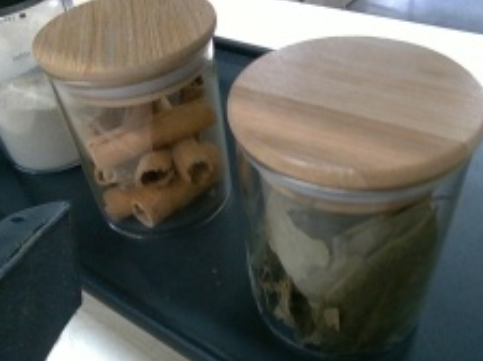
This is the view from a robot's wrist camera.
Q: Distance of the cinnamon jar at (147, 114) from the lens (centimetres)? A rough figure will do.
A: Approx. 16 centimetres
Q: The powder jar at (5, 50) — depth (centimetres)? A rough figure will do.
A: Approx. 19 centimetres
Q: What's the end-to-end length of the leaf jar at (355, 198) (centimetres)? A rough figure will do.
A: Approx. 10 centimetres
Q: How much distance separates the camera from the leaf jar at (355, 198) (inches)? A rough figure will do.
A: Approx. 4 inches
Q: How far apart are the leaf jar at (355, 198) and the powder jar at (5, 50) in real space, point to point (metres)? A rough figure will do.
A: Approx. 0.16 metres
